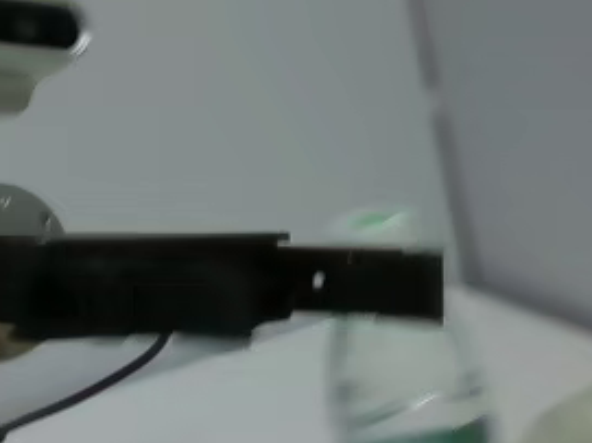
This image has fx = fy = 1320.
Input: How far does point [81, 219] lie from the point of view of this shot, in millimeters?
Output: about 888mm
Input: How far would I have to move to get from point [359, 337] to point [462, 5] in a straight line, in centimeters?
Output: about 43.9cm
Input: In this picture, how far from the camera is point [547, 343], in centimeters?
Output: about 83.3cm
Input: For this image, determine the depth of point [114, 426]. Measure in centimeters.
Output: about 83.4cm
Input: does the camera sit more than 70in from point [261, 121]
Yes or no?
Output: no
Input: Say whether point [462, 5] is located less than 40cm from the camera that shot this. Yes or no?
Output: no
